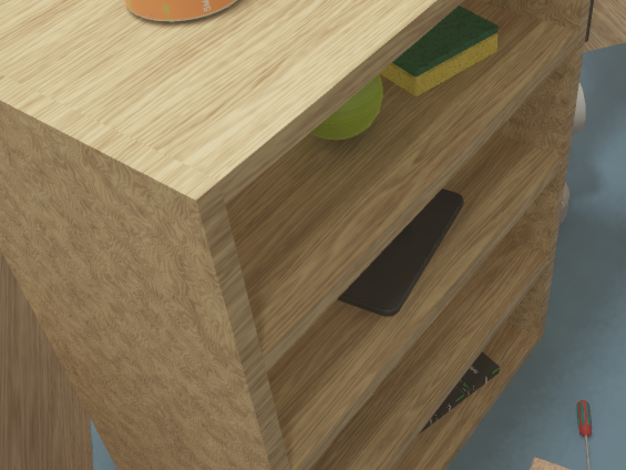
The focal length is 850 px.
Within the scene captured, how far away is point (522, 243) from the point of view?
867 mm

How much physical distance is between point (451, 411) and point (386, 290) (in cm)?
28.4

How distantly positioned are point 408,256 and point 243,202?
175 mm

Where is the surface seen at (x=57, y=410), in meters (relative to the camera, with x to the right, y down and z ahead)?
(-0.428, 0.294, 1.438)

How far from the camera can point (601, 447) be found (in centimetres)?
85.7

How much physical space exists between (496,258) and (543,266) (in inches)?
1.87

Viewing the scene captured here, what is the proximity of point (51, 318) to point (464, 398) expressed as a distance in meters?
0.453

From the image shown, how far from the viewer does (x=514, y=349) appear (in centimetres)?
93.6

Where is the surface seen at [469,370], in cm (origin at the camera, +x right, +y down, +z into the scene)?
(16.9, 14.7, 90.9)

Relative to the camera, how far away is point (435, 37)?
639mm

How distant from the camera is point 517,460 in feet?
2.813

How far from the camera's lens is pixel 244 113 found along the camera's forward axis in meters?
0.415

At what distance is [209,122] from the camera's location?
0.413 m

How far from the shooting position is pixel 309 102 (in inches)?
16.39
